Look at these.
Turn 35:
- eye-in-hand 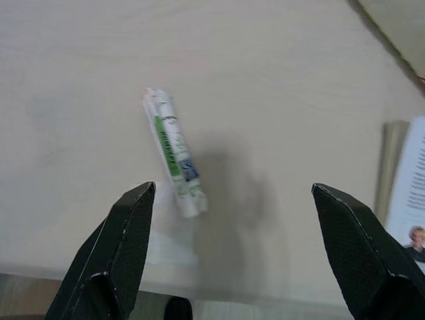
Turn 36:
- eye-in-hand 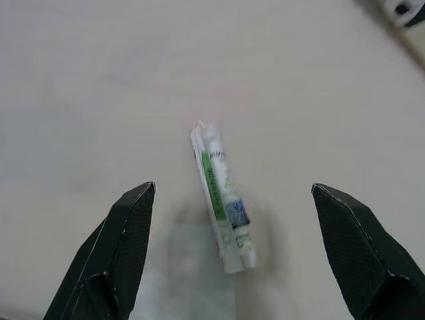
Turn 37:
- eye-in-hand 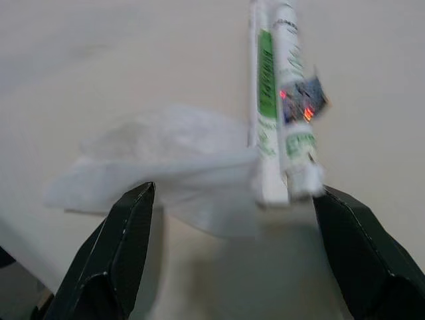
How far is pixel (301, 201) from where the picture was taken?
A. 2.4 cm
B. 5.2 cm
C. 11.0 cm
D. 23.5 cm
C.
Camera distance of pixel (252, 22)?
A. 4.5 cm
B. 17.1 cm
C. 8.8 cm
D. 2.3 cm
B.
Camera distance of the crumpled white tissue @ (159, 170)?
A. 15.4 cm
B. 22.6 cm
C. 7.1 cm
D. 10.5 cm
D.
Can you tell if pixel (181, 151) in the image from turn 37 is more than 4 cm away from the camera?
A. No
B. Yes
B.
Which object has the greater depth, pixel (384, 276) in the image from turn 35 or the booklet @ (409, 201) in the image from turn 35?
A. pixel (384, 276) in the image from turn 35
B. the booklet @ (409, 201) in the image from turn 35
B.
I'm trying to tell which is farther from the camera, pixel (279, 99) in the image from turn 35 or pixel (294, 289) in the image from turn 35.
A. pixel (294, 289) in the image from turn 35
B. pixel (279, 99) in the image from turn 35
B.
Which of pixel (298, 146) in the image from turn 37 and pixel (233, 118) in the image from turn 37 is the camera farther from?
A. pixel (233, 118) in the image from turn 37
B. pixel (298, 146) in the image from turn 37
A.
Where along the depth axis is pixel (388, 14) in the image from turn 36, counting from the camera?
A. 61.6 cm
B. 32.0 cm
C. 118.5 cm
B.
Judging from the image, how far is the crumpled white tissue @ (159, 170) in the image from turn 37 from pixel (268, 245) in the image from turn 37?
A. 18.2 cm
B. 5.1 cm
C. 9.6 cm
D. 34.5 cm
B.
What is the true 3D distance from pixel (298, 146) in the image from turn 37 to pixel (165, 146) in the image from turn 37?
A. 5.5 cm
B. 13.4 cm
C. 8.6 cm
A.
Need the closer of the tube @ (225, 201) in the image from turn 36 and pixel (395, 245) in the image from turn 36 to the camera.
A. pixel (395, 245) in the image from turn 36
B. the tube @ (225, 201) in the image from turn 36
A.
